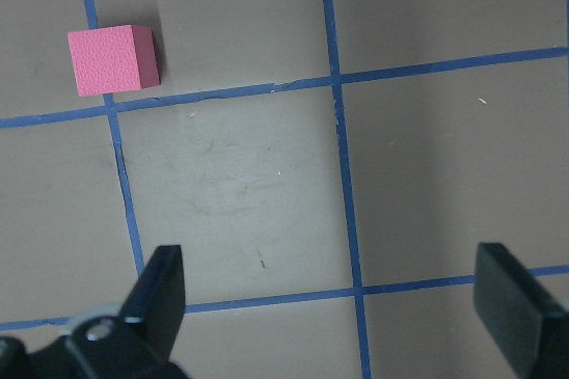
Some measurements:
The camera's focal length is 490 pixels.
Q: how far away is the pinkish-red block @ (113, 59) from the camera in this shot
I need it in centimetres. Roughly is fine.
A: 44 cm.
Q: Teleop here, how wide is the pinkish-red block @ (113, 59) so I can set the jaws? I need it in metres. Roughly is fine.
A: 0.08 m.
